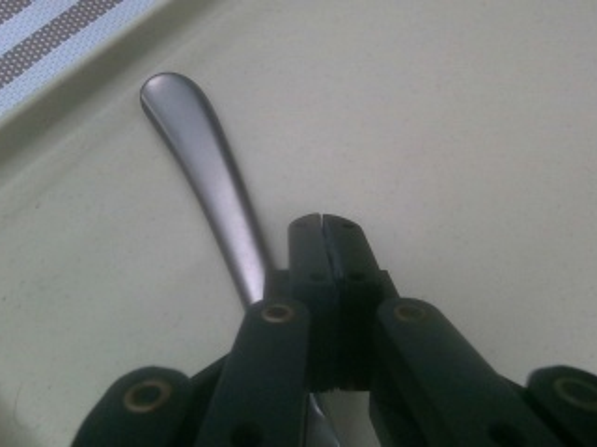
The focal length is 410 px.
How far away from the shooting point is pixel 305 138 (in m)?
0.128

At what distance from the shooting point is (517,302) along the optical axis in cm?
11.9

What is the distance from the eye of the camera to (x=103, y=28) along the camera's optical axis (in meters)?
0.138

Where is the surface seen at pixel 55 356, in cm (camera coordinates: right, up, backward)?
(-6.5, -3.5, -10.4)

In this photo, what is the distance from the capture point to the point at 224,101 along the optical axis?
5.08 inches

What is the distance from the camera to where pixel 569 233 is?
126 mm

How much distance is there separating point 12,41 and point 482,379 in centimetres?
16.8

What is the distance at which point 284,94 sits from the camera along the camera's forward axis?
5.18 inches

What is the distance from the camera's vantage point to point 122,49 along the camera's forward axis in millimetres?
123

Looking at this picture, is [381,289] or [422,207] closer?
[381,289]

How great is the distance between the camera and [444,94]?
137 mm

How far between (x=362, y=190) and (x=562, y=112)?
2.97 inches

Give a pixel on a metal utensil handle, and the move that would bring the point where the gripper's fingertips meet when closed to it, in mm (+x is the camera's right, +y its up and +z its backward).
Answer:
(206, 157), offset (-32, 27, -5)

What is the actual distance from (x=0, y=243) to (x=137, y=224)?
38 mm

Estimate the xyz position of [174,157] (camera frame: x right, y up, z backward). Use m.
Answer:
(-0.038, 0.020, -0.122)

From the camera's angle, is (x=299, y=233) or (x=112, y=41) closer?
(x=299, y=233)

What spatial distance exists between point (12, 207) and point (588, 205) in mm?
174
